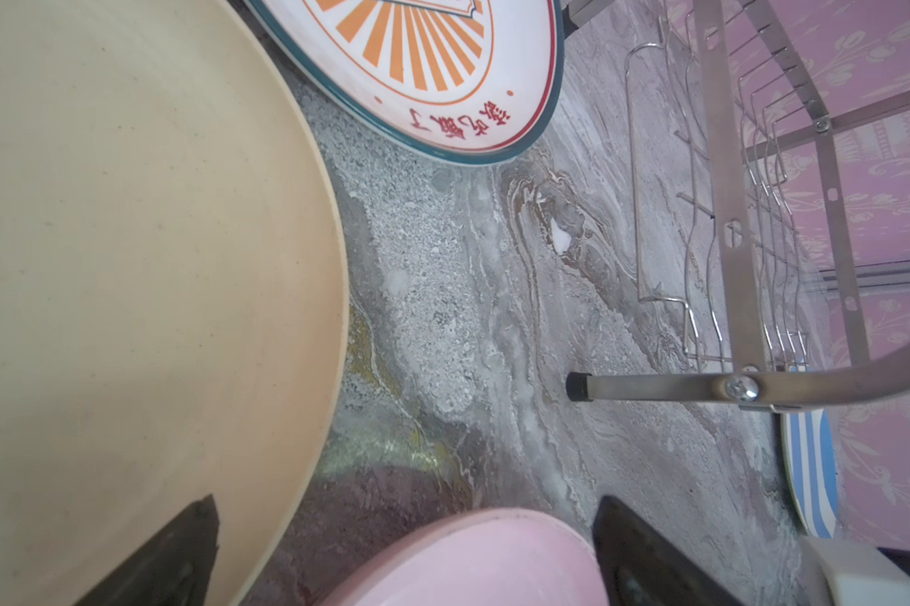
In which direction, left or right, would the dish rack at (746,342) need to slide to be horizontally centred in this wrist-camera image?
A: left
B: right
A
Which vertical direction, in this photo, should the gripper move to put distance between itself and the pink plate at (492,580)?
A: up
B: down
A
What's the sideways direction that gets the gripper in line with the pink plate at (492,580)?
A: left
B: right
B
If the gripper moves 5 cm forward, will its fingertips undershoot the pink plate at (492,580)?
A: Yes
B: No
B
